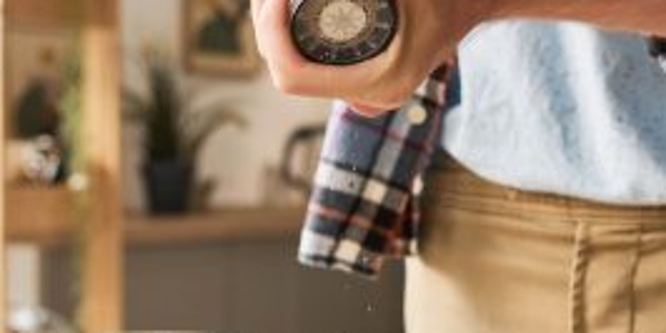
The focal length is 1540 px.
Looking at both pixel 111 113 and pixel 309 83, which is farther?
pixel 111 113

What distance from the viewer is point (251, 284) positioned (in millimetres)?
4030

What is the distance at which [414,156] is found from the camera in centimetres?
130

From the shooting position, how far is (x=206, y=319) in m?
3.89

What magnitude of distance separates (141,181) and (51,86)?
45 centimetres

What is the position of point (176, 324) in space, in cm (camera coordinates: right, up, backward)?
(-38, -39, -376)

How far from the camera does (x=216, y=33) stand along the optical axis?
438cm

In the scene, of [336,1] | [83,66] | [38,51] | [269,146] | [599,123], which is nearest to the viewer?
[336,1]

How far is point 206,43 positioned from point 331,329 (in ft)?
3.18

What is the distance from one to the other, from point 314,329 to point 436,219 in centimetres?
310

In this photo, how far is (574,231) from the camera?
4.10 feet

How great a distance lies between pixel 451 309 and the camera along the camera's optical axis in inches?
53.2

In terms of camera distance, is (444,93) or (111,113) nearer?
(444,93)

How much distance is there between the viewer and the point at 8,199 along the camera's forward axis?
298cm

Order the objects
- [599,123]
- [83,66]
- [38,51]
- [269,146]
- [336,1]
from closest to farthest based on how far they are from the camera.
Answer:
[336,1] → [599,123] → [83,66] → [38,51] → [269,146]

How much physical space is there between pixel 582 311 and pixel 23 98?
2.47 metres

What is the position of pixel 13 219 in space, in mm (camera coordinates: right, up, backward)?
(-617, -102, -2986)

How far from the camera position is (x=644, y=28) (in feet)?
3.31

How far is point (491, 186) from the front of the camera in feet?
4.29

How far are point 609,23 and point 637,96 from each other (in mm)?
271

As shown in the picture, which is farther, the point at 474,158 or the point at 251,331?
the point at 251,331

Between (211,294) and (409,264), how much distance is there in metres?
2.51

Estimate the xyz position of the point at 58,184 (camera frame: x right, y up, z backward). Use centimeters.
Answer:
(-56, -4, -316)
